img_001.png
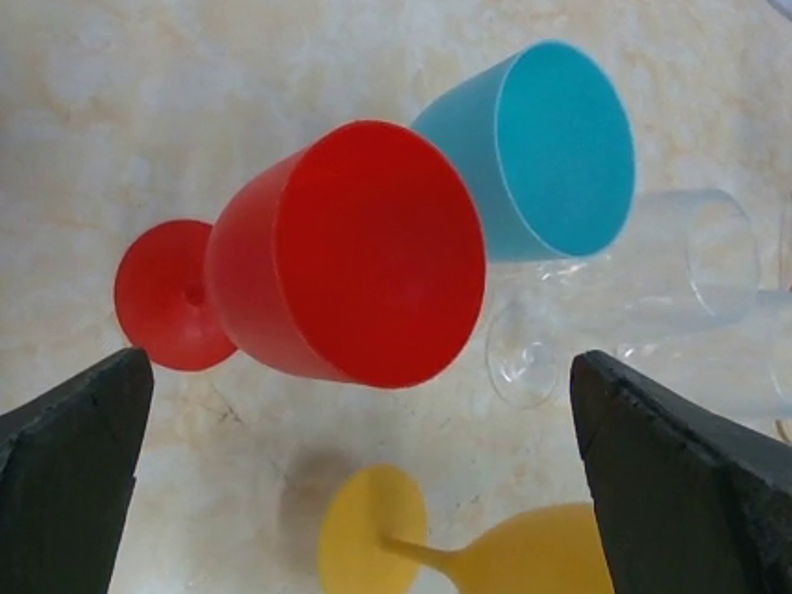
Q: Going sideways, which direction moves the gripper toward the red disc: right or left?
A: left
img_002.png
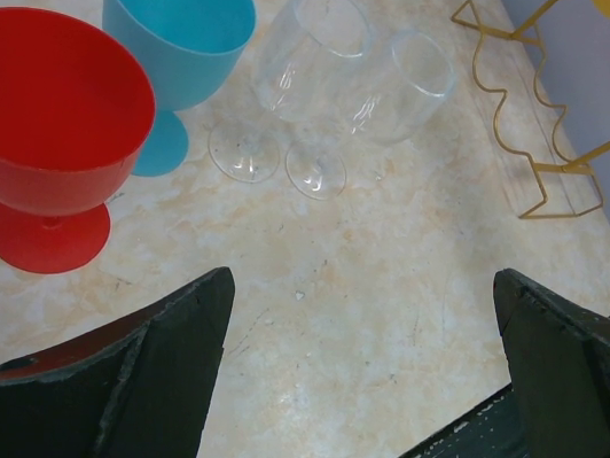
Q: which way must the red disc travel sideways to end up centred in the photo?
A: right
